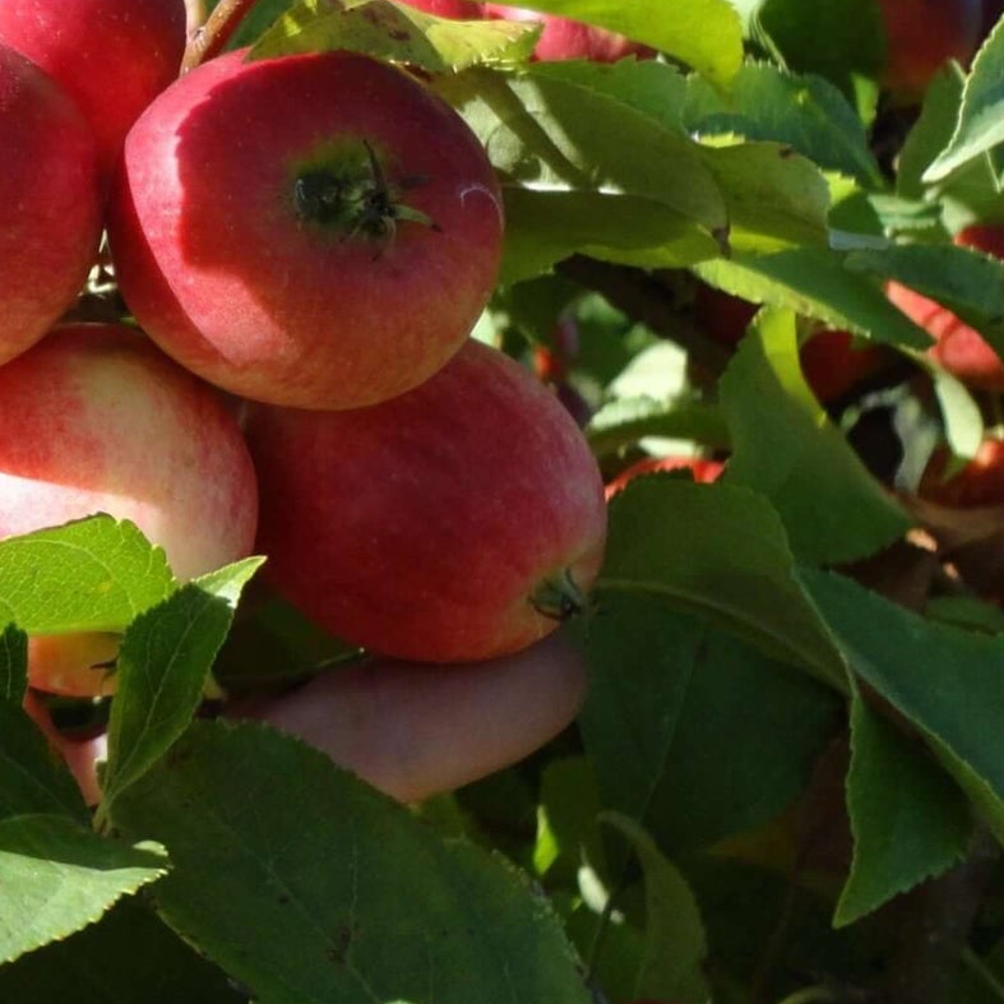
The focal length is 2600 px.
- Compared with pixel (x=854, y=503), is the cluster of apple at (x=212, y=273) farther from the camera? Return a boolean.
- False
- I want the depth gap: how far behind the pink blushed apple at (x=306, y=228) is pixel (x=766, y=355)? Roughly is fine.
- 6 cm
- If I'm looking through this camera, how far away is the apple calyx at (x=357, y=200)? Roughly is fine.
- 28 cm
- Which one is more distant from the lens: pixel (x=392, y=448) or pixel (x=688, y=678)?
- Pixel (x=688, y=678)
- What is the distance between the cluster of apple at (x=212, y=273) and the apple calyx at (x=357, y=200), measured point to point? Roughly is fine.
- 2 cm
